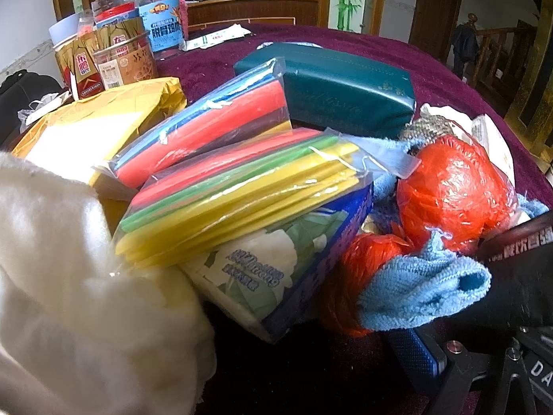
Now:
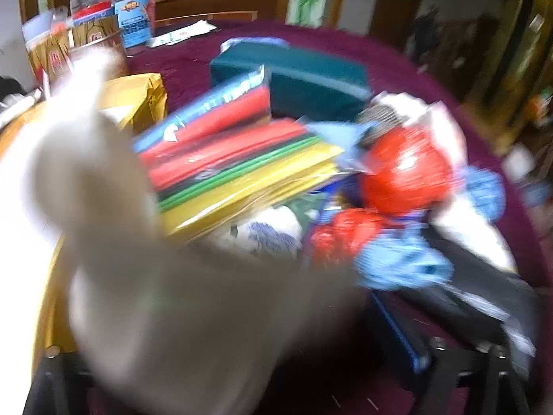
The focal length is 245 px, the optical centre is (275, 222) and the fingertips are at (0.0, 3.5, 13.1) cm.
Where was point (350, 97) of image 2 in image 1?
[391, 108]
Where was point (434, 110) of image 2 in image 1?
[481, 124]
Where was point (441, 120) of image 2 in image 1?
[488, 135]
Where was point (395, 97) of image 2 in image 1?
[439, 110]
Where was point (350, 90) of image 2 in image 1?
[391, 100]
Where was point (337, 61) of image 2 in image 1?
[376, 68]
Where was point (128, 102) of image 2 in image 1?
[141, 108]
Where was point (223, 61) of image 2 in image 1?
[247, 63]
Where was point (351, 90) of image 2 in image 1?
[392, 100]
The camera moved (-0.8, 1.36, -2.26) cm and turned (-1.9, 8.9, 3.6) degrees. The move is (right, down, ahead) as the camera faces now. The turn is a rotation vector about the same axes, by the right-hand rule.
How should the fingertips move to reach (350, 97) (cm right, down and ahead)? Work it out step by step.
Same point in image 1: (391, 108)
Lens distortion: too large to triangulate
Depth by eye ≈ 17.3 cm
Right of the camera ≈ 6.0 cm
Down from the camera ≈ -10.1 cm
Offset = (right, down, depth) − fingertips = (6.0, -10.1, 17.3) − (0.0, 3.5, 13.1) = (6.0, -13.6, 4.2) cm
If I closed now, would that point be between the fingertips? no
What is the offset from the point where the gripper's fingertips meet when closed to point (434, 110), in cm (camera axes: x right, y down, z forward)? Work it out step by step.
Same point in image 1: (481, 124)
Lens distortion: too large to triangulate
Depth by eye ≈ 15.6 cm
Right of the camera ≈ 13.2 cm
Down from the camera ≈ -9.3 cm
Offset = (right, down, depth) − fingertips = (13.2, -9.3, 15.6) − (0.0, 3.5, 13.1) = (13.2, -12.8, 2.5) cm
If I closed now, would that point be between the fingertips? no
